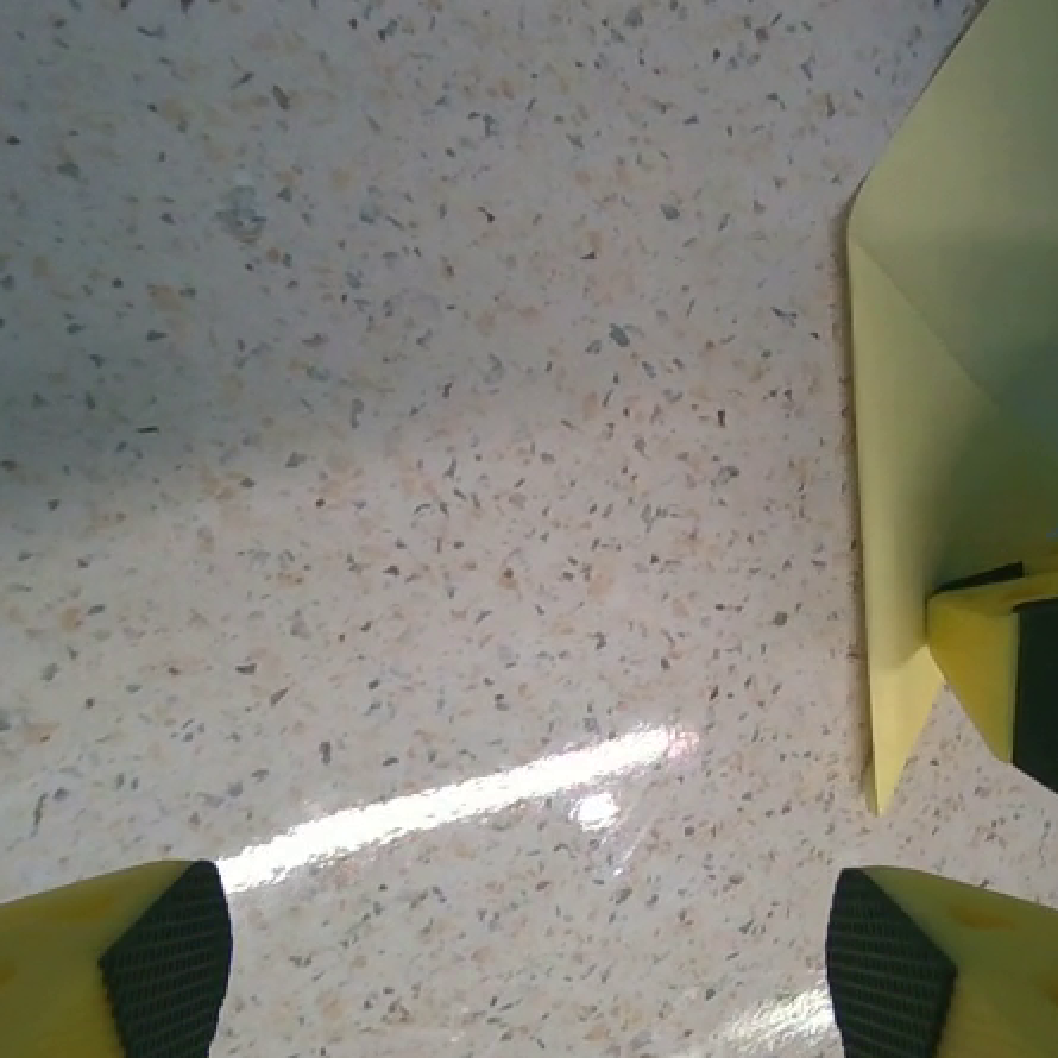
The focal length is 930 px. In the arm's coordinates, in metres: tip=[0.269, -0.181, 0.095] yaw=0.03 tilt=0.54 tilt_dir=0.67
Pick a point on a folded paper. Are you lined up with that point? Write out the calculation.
Folded paper: at (1037, 265)
Going straight down, the gripper lands at: (329, 689)
Error right in the picture ≈ 0.175 m
Error up in the picture ≈ 0.086 m
Picture right, in the arm's axes = (cos(yaw), sin(yaw)) = (cos(0.03), sin(0.03)) = (1.000, 0.030)
Picture up, in the arm's axes = (-sin(yaw), cos(yaw)) = (-0.030, 1.000)
Move = error right · picture right + error up · picture up = 0.175 · (1.000, 0.030) + 0.086 · (-0.030, 1.000) = (0.172, 0.091) m
New position = tip + move = (0.269, -0.181) + (0.172, 0.091) = (0.441, -0.090) m
Length of the move = √(0.172² + 0.091²) = 0.195 m
Lined up (within 0.02 m)? 0.195 ≥ 0.02, so no
